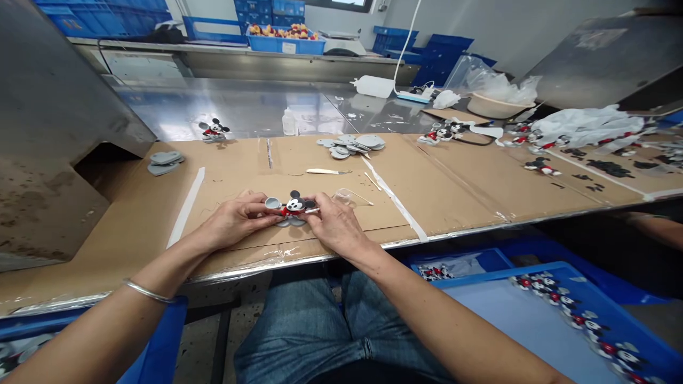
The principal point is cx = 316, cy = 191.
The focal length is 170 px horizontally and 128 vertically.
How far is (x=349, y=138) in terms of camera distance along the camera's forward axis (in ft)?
1.58

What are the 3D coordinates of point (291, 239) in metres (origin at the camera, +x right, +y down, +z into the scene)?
(-0.039, 0.100, 0.262)

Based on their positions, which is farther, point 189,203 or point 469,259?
point 469,259

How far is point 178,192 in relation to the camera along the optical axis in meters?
0.31

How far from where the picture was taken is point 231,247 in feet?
0.81

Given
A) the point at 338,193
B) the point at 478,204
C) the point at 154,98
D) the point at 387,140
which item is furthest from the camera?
the point at 154,98

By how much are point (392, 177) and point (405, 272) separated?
0.26 m

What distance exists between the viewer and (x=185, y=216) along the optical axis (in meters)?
0.28

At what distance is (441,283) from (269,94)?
1525 millimetres

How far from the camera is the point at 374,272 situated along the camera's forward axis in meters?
0.20

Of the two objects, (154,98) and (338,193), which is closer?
(338,193)

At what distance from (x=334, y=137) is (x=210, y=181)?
358mm

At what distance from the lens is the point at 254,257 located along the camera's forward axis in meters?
0.24

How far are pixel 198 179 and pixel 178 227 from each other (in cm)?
13.2

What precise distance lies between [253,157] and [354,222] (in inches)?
12.65

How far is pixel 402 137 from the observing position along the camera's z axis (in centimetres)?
53.8

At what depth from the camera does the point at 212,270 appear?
22.6 cm

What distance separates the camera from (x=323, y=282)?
1.369 ft

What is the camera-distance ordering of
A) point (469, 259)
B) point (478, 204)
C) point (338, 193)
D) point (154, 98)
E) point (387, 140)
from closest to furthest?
point (338, 193) → point (478, 204) → point (387, 140) → point (469, 259) → point (154, 98)

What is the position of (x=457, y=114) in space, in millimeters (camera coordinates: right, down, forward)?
(594, -434, 698)

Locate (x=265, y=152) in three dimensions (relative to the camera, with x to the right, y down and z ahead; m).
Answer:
(-0.127, -0.133, 0.423)

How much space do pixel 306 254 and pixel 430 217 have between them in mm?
244

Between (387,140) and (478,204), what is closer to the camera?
(478,204)
